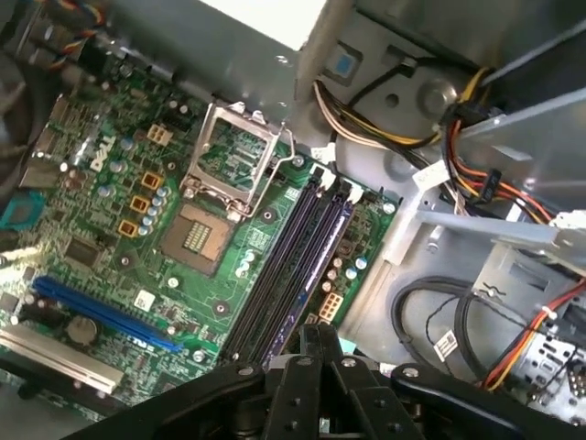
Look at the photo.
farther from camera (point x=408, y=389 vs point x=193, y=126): Point x=193, y=126.
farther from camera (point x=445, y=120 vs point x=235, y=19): Point x=445, y=120.
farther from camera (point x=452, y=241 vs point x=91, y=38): Point x=452, y=241.
